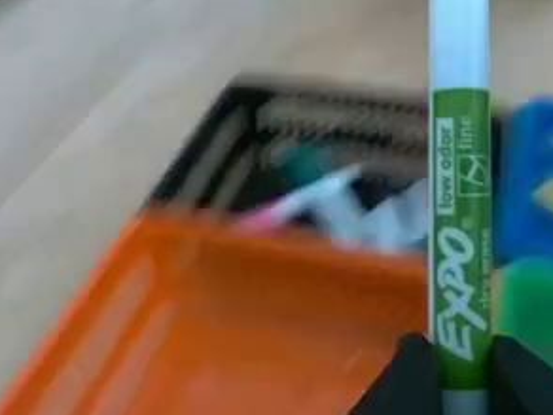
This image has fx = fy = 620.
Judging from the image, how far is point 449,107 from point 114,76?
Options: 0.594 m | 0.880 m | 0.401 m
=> 0.401 m
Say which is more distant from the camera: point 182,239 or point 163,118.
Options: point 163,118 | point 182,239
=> point 163,118
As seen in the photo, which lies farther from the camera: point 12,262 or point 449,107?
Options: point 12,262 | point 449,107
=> point 12,262
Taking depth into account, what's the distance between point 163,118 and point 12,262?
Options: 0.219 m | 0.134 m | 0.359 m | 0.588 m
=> 0.134 m
